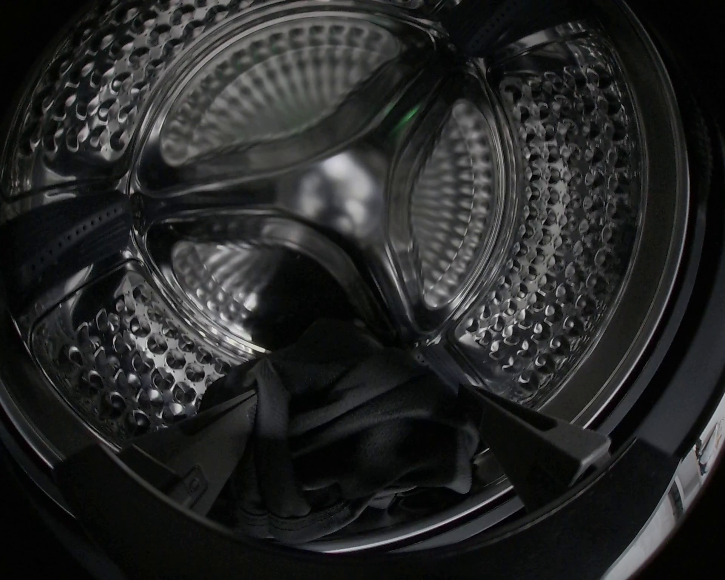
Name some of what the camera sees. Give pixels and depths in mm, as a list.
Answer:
- steel drum (316, 150): 150 mm

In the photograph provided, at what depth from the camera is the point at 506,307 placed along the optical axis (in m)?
0.243

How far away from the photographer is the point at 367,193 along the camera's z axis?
6.93 inches

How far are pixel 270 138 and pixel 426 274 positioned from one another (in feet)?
0.756

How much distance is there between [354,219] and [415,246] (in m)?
0.076

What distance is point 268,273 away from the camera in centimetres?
20.6

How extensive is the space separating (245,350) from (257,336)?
0.031 metres

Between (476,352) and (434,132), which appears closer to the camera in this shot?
(434,132)

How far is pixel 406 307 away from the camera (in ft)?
0.828

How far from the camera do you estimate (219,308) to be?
0.724 ft

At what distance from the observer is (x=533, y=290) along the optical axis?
0.212 meters

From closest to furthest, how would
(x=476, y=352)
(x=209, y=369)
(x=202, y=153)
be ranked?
1. (x=202, y=153)
2. (x=209, y=369)
3. (x=476, y=352)

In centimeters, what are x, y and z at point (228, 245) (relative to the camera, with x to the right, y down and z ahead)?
(-14.5, -4.8, 18.5)

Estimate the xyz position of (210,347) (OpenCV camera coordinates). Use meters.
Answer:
(-0.204, 0.079, 0.217)

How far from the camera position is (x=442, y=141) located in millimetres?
180

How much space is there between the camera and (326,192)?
0.167 meters

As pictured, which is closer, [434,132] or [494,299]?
[434,132]

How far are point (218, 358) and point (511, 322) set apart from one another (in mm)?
405
